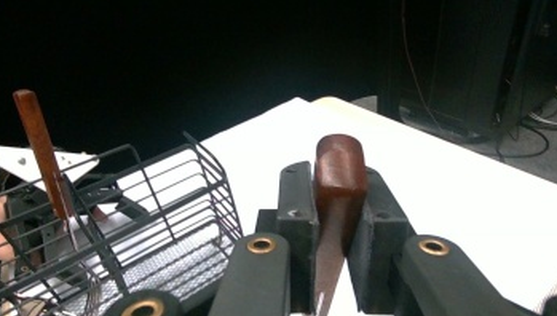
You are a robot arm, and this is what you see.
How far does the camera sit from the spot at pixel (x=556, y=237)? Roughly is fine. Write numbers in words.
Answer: Three hundred thirty-one millimetres.
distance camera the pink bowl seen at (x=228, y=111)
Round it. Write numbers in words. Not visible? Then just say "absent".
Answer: absent
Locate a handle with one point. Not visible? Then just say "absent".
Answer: (x=340, y=179)
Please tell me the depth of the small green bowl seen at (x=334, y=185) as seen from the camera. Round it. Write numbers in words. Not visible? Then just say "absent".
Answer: absent
